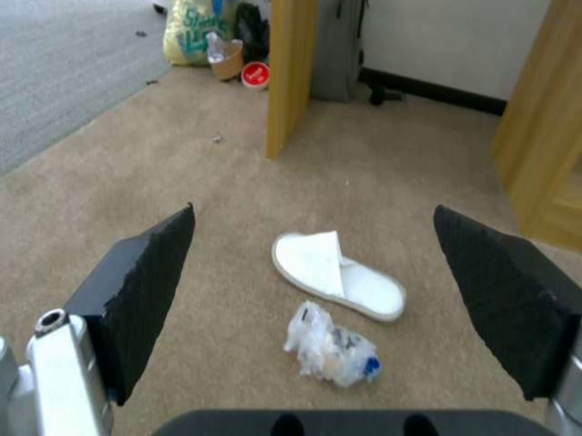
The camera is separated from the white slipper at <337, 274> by 567 millimetres.
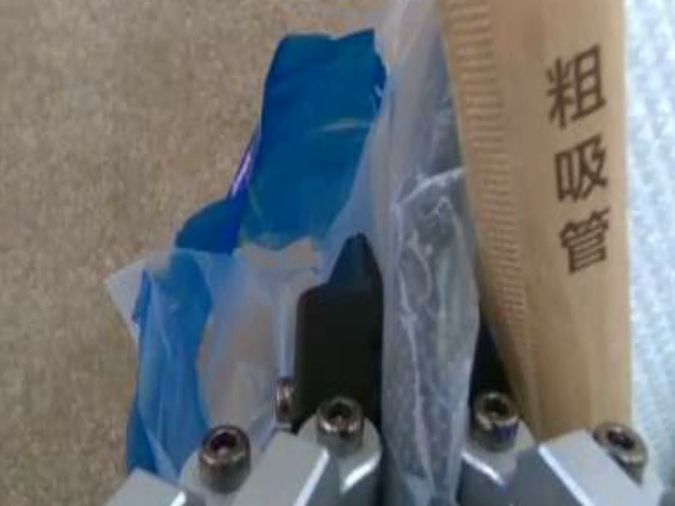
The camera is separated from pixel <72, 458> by 333 millimetres.
